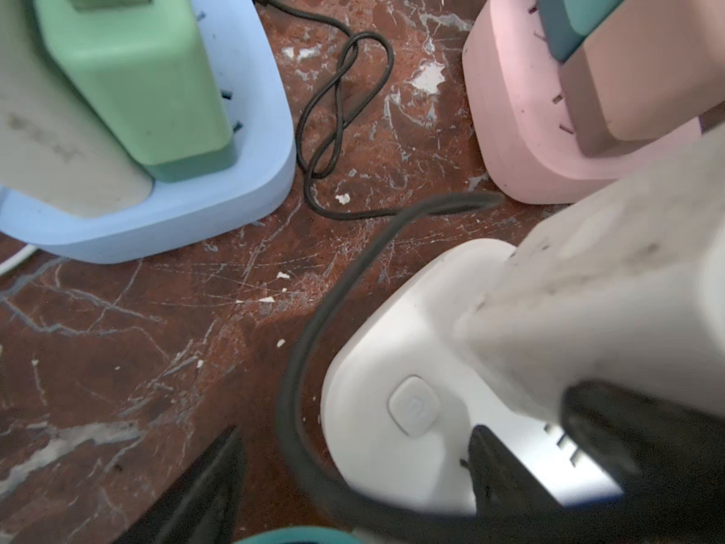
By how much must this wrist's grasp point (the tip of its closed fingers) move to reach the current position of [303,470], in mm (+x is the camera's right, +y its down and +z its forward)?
(-20, 20, 21)

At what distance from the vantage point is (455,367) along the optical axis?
0.103 meters

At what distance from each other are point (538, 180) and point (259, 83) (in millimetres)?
118

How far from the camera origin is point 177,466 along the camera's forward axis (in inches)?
4.33

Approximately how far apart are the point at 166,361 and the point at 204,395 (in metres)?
0.019

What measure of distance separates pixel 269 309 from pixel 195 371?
1.36 inches

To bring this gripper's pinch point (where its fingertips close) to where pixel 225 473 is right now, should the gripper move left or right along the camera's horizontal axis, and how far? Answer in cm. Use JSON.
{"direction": "left", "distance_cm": 3.4}

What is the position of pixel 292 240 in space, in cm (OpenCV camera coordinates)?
(-3.0, -1.3, 13.1)

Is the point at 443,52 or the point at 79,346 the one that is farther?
the point at 443,52

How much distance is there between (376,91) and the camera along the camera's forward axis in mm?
150

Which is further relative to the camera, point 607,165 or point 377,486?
point 607,165

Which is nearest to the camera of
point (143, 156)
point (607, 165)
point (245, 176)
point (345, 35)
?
point (143, 156)

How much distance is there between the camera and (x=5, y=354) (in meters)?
0.106

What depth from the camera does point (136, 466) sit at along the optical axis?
0.354ft

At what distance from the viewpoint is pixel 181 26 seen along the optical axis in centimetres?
5.7

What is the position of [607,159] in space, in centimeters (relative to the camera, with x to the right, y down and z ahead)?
(10.2, -4.4, 12.9)

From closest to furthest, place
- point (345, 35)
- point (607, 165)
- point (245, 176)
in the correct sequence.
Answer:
point (245, 176) → point (607, 165) → point (345, 35)

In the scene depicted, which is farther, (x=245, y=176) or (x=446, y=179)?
(x=446, y=179)

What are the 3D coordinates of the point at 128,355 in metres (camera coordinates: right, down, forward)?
(-0.088, 0.029, 0.113)

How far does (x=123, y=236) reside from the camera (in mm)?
95

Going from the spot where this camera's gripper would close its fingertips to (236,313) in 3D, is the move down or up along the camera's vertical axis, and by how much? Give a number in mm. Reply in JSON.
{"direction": "up", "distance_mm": 35}

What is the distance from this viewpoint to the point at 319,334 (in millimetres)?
125

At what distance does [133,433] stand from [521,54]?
8.21 inches

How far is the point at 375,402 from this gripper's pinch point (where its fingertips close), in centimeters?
1.4

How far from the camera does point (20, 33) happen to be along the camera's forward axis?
50 mm

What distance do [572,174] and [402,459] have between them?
0.399ft

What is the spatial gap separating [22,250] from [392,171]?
0.149 metres
